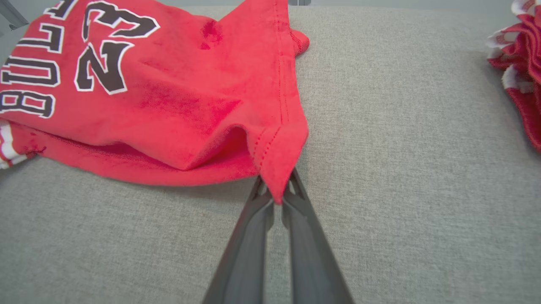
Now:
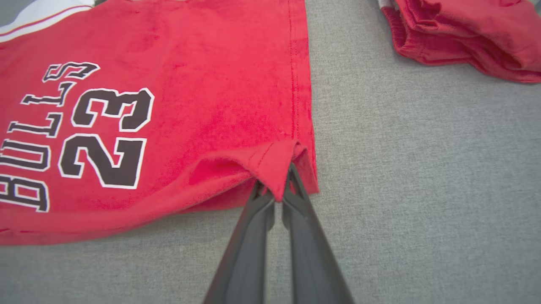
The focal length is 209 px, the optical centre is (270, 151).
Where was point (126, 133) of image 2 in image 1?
moved
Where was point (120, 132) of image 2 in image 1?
moved
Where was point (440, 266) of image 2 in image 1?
out of view
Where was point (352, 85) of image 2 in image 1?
[482, 180]
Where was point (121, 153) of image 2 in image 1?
moved
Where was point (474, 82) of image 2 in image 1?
out of view
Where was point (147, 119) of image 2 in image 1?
moved
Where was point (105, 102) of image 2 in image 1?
moved
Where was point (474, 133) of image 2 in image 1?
out of view
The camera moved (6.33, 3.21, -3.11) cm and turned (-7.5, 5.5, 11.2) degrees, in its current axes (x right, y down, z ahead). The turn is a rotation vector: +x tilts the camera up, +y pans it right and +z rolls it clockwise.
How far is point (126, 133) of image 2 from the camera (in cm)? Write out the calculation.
Same point in image 1: it moved, so can't triangulate
Depth: about 18.1 cm
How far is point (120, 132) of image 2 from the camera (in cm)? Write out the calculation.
Same point in image 1: it moved, so can't triangulate
Depth: about 18.1 cm
